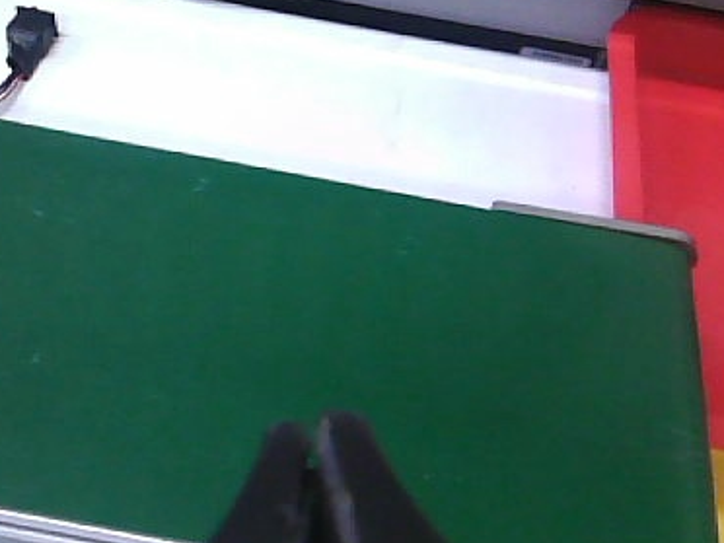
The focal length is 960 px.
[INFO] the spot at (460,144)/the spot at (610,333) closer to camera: spot at (610,333)
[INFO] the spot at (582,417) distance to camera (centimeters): 32.4
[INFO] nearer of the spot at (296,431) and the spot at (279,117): spot at (296,431)
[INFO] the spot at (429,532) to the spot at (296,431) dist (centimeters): 2.4
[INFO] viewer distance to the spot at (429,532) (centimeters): 8.7
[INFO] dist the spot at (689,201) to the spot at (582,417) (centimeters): 19.8
